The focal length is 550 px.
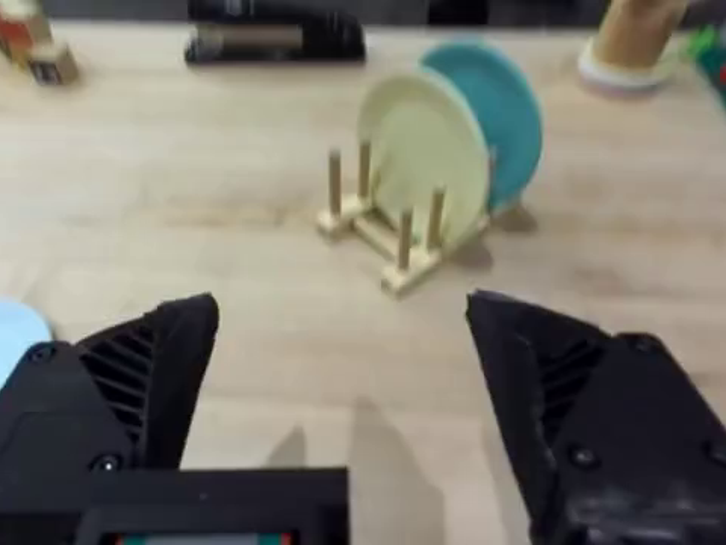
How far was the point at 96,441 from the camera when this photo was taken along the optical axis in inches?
4.47

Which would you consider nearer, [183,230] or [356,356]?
[356,356]

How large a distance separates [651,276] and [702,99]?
24.1 centimetres

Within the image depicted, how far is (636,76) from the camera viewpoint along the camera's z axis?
506 millimetres

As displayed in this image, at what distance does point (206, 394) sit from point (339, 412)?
7.8 centimetres

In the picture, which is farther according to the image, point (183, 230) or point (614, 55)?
point (614, 55)

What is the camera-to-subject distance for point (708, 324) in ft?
1.14

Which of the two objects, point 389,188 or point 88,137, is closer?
point 389,188

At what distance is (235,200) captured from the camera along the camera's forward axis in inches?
16.65

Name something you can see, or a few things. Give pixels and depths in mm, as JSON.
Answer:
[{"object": "teal plate", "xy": [501, 117], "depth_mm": 349}, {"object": "cream plate", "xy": [424, 152], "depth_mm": 344}, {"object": "rack", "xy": [369, 212], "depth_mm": 401}]

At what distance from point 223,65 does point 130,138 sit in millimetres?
136

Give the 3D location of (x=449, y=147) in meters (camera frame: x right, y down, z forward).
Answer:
(0.050, -0.073, 0.324)

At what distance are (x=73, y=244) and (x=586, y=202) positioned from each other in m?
0.38

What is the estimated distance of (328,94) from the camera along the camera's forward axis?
0.52 meters

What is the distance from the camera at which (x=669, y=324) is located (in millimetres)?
348

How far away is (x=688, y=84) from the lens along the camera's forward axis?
0.53 m

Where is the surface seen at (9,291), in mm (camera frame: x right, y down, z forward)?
(-240, 13, 365)

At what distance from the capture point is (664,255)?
1.267 feet
